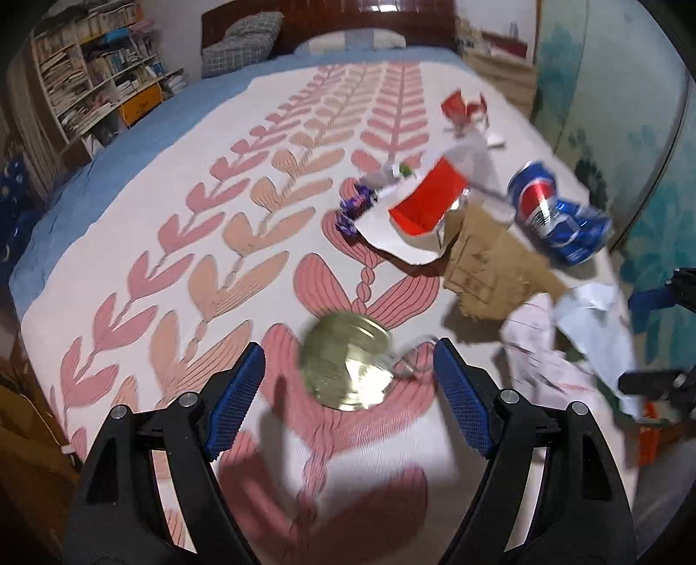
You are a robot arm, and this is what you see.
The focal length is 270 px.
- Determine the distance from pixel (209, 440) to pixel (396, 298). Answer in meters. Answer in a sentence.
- Pixel (209, 440) and pixel (396, 298) are 0.136 meters apart.
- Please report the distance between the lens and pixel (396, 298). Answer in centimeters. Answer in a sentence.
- The distance from the camera to pixel (396, 298) is 17.1 centimeters.
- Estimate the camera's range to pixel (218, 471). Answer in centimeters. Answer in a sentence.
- From the lens, pixel (218, 471) is about 10.3 centimeters away.
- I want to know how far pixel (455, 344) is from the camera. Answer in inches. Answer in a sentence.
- The z-distance from the camera to pixel (455, 344) is 5.5 inches.
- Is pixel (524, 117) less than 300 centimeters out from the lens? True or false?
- true
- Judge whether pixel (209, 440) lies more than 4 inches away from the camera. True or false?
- false
